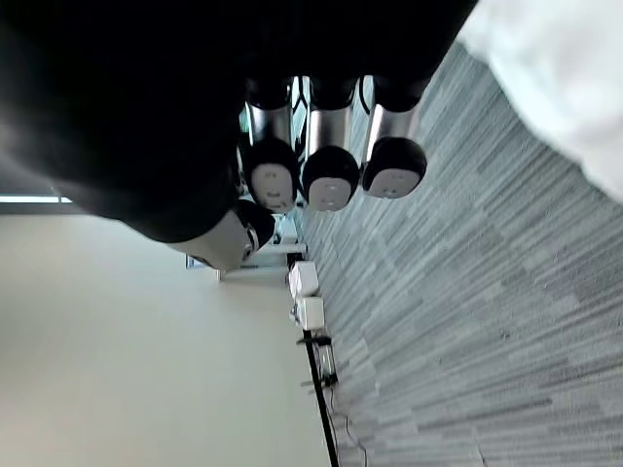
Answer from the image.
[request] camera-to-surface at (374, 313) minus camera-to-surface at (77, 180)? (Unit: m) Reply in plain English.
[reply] The surface at (374, 313) is farther by 1.57 m.
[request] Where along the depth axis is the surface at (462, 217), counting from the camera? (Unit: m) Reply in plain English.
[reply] 1.03 m from the camera.
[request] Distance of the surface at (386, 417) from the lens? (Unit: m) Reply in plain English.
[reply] 1.57 m, roughly.
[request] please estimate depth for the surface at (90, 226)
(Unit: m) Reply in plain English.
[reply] 2.58 m, roughly.
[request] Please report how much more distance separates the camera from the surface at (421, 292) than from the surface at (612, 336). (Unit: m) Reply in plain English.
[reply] Depth difference is 0.61 m.
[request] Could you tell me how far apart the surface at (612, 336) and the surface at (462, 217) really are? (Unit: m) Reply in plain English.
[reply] approx 0.50 m
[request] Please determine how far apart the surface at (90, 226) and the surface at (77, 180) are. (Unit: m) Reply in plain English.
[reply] Close to 3.12 m.
